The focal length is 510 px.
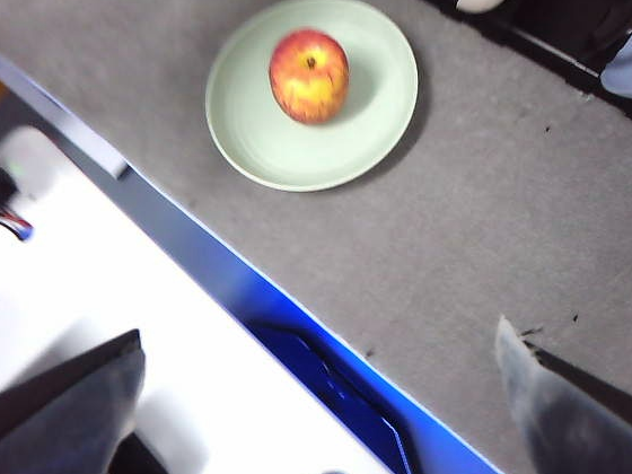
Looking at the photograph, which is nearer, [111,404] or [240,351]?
[111,404]

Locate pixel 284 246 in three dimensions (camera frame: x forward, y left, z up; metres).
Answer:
(0.456, 0.028, -0.009)

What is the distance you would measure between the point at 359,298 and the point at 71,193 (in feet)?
1.004

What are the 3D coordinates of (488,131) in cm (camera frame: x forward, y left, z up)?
(45.2, -15.3, 9.4)

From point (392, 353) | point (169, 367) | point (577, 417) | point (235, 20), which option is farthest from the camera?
point (235, 20)

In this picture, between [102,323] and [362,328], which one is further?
[102,323]

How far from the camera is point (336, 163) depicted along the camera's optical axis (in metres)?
0.465

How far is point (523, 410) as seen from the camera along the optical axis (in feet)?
0.383

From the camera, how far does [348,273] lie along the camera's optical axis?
1.436 ft

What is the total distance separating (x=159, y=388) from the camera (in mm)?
435

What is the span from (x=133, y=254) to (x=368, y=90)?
26.8 cm

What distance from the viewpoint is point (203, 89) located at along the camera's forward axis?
522 millimetres

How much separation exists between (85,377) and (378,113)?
1.350ft

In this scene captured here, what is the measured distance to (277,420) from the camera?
0.408m

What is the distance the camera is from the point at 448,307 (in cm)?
41.3

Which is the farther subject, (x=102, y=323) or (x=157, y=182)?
(x=157, y=182)

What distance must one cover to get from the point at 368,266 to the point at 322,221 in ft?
0.196

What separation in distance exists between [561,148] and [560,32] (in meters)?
0.113

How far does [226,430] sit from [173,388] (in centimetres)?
5.9

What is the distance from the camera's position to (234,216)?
1.553 feet

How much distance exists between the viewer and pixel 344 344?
1.378 ft

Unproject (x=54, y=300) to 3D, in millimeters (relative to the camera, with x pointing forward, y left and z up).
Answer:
(479, 242, -59)

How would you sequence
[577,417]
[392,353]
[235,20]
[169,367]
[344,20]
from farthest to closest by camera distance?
[235,20], [344,20], [169,367], [392,353], [577,417]
